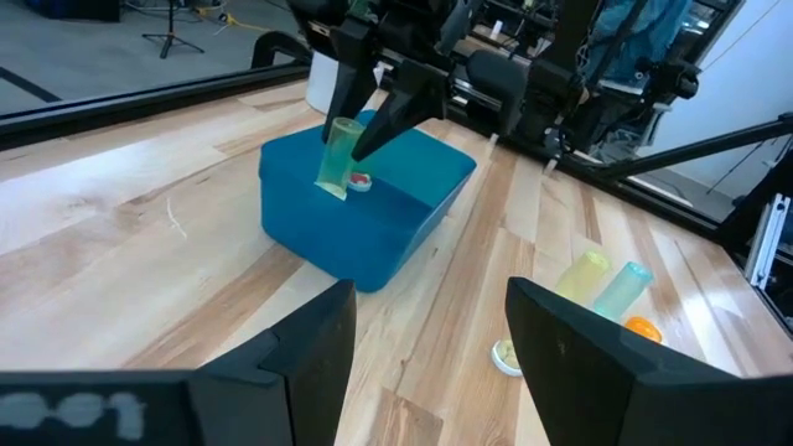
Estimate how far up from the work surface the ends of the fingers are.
134 millimetres
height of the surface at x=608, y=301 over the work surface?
24 millimetres
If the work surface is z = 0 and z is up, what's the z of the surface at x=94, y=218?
0 millimetres
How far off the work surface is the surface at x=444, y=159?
53 millimetres
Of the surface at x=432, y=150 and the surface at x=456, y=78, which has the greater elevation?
the surface at x=456, y=78
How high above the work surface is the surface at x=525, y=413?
0 millimetres
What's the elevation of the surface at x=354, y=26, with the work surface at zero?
152 millimetres
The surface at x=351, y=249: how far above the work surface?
35 millimetres
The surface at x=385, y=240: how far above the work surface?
57 millimetres
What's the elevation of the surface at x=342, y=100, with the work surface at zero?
107 millimetres
